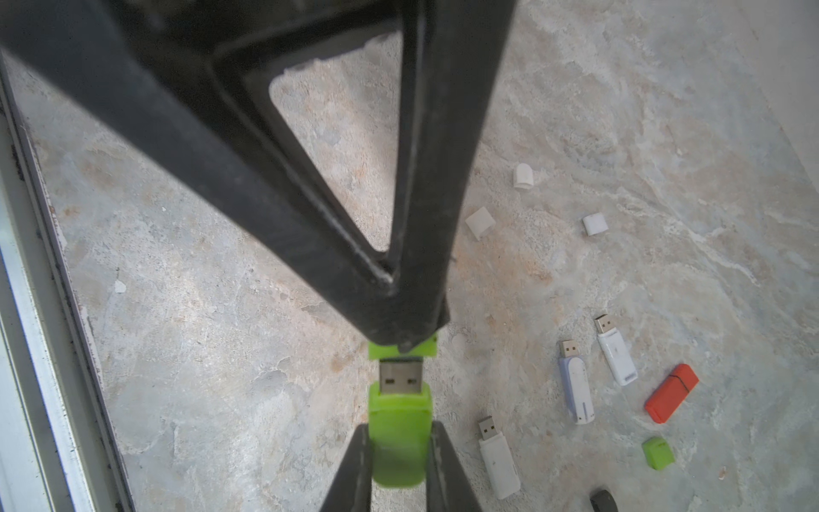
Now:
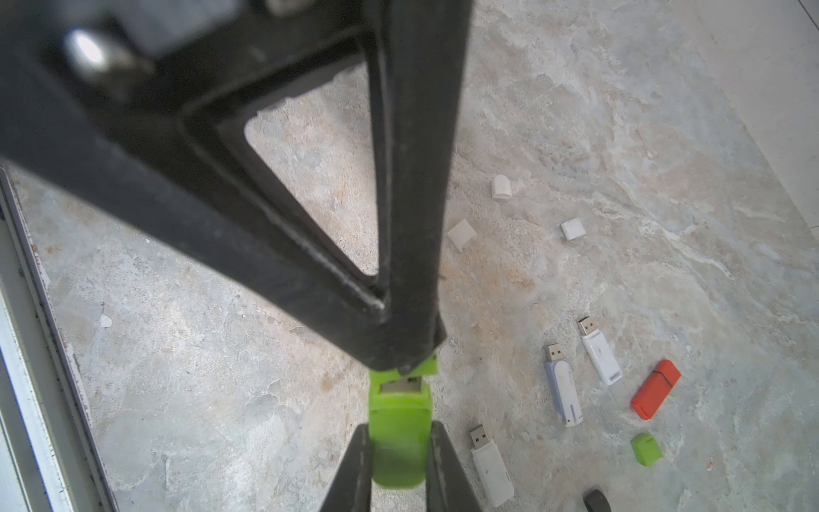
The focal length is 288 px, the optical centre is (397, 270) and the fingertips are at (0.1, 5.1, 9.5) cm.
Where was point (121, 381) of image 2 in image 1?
[133, 347]
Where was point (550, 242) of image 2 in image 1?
[570, 236]
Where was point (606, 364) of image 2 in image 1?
[621, 364]
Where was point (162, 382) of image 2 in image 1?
[173, 351]
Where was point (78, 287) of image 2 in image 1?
[94, 251]
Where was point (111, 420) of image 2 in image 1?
[123, 384]
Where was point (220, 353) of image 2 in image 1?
[232, 326]
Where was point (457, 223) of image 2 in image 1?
[476, 210]
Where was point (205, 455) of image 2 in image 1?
[213, 426]
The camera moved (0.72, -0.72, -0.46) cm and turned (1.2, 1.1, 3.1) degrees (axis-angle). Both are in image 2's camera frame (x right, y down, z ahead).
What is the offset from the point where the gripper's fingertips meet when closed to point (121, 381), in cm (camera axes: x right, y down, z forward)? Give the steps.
Match in image 1: (133, 347)
Lens distortion: small, but non-square pixels can throw off triangulation
Estimated depth ≈ 18.4 cm
Right of the camera ≈ -17.7 cm
Down from the camera ≈ 6.6 cm
From the fingertips = (right, down, depth) - fingertips = (-17.7, 6.6, 18.4) - (0.1, 5.1, 9.5) = (-17.8, 1.5, 8.9) cm
Would the fingertips close on that exact spot? no
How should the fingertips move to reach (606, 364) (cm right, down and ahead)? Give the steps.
Match in image 1: (621, 364)
Lens distortion: small
Without the rotation = (621, 364) rotated by (-1.2, -1.1, -3.1) degrees = (619, 357)
Parallax in x = 619 - 606 = 13 px
Pixels from centre = 619 - 397 = 222 px
Depth = (focal length × move right - pixels from centre × move ahead) / parallax = (288 × 0.72 - 222 × (-0.46)) / 13 = (207.36 - (-102.12)) / 13 = 309.48 / 13 = 23.8 cm
Right of the camera ≈ 17.3 cm
Down from the camera ≈ 7.2 cm
From the fingertips = (right, down, depth) - fingertips = (17.3, 7.2, 23.8) - (0.1, 5.1, 9.5) = (17.2, 2.1, 14.3) cm
Would the fingertips close on that exact spot? no
